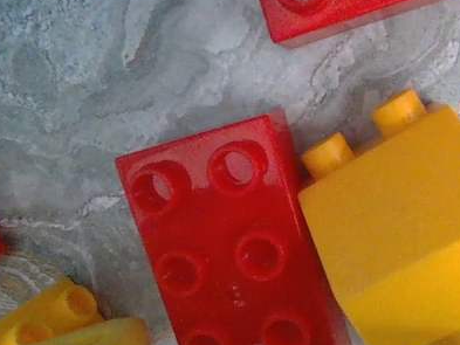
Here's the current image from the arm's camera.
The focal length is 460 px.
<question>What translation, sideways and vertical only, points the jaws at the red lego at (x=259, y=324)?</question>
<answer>left by 0.5 cm; up by 0.6 cm</answer>
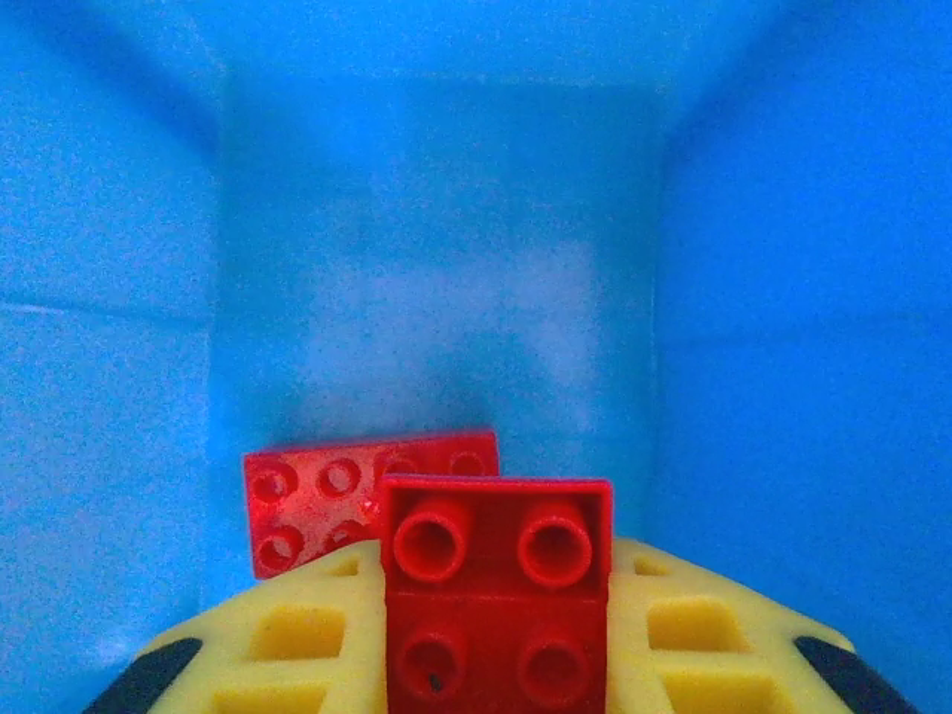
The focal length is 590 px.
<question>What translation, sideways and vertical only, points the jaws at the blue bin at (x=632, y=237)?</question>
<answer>right by 4.0 cm; up by 3.1 cm</answer>
